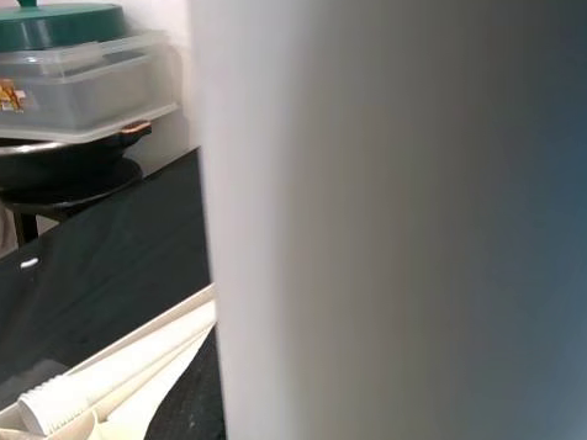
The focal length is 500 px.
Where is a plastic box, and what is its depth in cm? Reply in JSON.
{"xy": [51, 94], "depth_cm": 59.4}
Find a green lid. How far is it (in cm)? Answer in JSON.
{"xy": [40, 26], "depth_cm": 59.2}
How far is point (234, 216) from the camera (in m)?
0.06
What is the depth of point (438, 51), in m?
0.05
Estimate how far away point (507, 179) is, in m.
0.05
